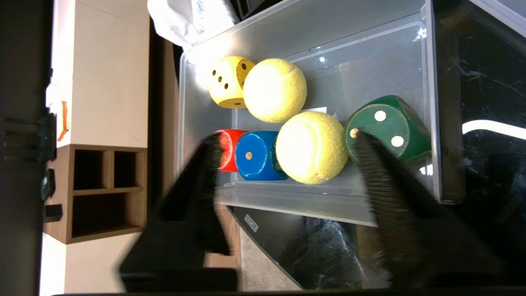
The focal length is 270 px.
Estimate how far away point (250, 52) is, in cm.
30.1
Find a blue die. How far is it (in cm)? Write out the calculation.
Location: (256, 156)
Edge pixels: (259, 131), (262, 180)
Size in the image = sqrt((262 - 259)^2 + (180 - 131)^2) = 49 px
Physical size: about 4.9 cm
Distance from the camera = focal length * physical size / size in the image = 270 * 4.9 / 49 = 27.0 cm
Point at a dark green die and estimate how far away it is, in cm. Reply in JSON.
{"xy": [390, 130], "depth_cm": 18.1}
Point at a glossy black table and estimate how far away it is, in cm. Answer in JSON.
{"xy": [477, 73], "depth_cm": 19.5}
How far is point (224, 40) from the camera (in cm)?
28.4
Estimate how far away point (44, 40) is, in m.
1.069
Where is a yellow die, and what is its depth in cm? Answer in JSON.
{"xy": [225, 82], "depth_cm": 29.6}
